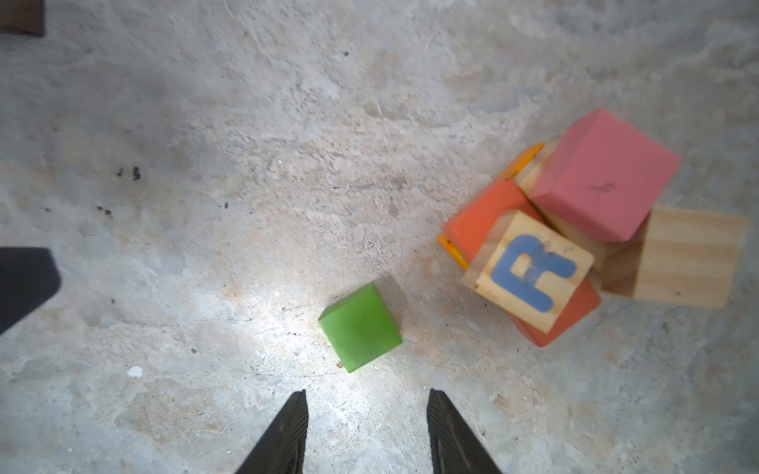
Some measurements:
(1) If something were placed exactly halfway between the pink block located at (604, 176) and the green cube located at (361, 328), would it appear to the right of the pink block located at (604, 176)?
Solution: No
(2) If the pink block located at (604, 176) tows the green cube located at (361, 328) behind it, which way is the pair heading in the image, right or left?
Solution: Right
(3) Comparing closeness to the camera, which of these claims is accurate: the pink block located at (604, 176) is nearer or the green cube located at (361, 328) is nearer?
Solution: The pink block is nearer
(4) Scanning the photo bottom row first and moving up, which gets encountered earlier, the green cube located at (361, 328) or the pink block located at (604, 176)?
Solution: The green cube
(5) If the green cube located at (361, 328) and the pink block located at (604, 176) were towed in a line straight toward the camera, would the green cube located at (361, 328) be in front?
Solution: No
